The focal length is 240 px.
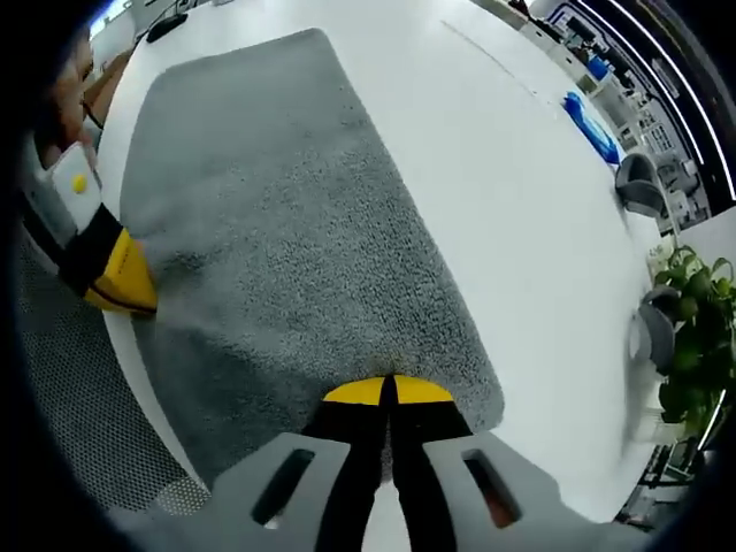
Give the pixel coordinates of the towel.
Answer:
(289, 230)

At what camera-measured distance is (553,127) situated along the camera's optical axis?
0.25 m

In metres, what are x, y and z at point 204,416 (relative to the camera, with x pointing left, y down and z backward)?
(0.091, 0.077, -0.082)

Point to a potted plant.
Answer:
(690, 334)

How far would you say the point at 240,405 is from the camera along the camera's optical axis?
0.09m

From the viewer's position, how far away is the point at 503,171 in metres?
0.18

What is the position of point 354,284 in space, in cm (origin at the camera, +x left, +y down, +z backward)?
(1.3, 0.8, -12.1)

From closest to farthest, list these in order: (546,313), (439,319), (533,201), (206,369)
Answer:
(206,369), (439,319), (546,313), (533,201)

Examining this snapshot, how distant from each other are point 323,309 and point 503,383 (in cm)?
12.8

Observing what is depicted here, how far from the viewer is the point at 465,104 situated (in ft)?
0.63

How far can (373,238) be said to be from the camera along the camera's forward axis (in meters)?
0.13

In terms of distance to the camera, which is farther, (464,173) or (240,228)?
(464,173)

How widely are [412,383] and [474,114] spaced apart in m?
0.23

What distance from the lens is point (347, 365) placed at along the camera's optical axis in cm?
11.3

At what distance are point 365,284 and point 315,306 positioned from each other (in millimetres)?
27

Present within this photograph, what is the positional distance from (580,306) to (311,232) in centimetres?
24.2

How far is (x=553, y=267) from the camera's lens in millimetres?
172

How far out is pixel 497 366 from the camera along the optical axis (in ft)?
0.46

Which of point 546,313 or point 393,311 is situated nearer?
point 393,311
